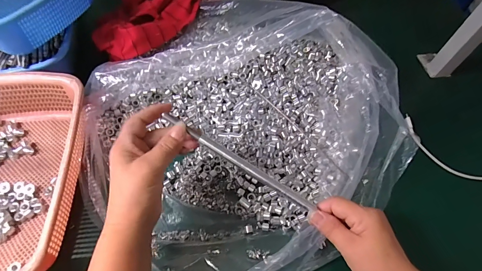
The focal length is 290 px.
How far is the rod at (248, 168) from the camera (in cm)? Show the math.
Edge pixels: (162, 114), (313, 209)
Real size ≈ 20.5 cm
Size in the image = √((313 − 162)² + (209 − 114)²) = 178 px
Distance = focal length × real size ÷ size in the image = 290 × 20.5 ÷ 178 = 33.4 cm
